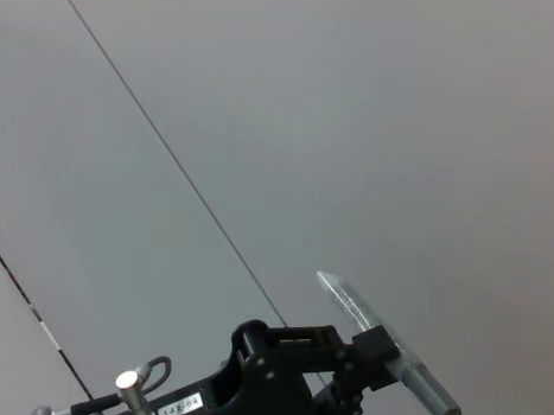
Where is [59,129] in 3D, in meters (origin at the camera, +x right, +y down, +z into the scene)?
(-0.238, -0.085, 0.811)

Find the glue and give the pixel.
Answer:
(430, 391)

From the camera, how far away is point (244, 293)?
28.30 inches

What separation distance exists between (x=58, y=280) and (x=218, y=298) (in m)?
0.276

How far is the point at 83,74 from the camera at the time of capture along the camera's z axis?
2.476 feet

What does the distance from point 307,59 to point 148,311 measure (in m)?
0.385

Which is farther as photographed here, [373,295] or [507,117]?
[373,295]

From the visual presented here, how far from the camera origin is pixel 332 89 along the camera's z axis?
57.3 centimetres

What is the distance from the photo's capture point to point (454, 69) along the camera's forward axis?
506 mm

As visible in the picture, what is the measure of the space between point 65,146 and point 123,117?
0.369 feet

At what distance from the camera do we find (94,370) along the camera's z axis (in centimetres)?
94.8

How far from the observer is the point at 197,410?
1.215ft

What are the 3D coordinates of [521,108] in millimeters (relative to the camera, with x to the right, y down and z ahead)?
(166, -67, 486)

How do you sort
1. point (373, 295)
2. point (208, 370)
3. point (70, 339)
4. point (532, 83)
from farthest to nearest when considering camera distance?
1. point (70, 339)
2. point (208, 370)
3. point (373, 295)
4. point (532, 83)

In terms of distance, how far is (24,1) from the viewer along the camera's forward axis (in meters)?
0.772

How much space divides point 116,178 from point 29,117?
14.2cm

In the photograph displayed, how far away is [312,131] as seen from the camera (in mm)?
599
